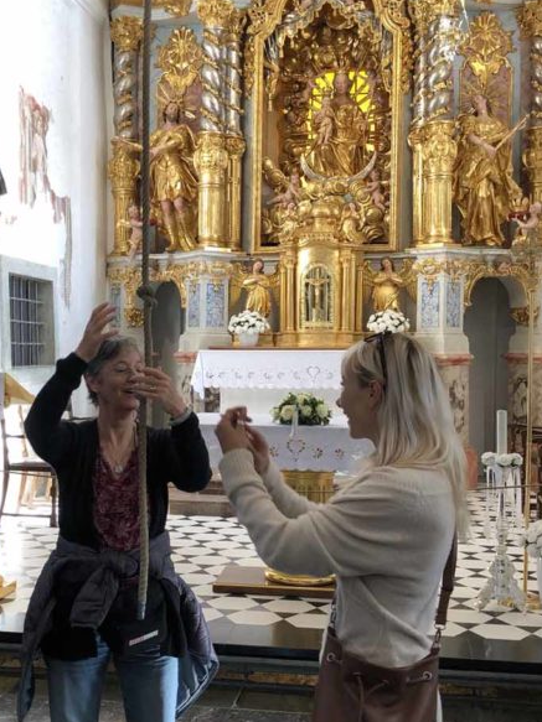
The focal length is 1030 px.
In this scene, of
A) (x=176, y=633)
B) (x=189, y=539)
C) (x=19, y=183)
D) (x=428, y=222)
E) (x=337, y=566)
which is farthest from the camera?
(x=428, y=222)

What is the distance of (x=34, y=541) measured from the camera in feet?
29.1

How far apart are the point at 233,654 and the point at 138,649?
9.04 ft

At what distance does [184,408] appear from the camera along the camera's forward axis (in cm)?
288

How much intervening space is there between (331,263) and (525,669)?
341 inches

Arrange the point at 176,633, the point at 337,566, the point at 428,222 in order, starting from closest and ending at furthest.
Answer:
the point at 337,566 → the point at 176,633 → the point at 428,222

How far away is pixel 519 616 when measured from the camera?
259 inches

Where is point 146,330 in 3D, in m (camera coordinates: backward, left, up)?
(-2.54, 0.31, 0.08)

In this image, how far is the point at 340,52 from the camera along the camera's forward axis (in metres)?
14.8

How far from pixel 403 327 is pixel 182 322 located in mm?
3496

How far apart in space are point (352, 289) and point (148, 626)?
35.8ft

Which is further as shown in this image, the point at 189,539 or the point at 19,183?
the point at 19,183

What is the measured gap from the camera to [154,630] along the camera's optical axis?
3.07 m

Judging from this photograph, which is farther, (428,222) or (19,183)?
(428,222)

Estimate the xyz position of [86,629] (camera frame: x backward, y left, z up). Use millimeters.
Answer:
(-3043, 552, -805)

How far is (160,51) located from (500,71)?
4.64 m

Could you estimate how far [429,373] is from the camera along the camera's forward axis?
2.36 m

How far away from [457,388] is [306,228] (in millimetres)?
2841

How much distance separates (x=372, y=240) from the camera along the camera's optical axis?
14.3 meters

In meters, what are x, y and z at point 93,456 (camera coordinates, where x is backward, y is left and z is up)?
(-3.05, 0.53, -0.29)

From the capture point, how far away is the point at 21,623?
6.11 meters

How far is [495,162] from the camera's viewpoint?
13.7m

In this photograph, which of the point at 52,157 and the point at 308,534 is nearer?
the point at 308,534
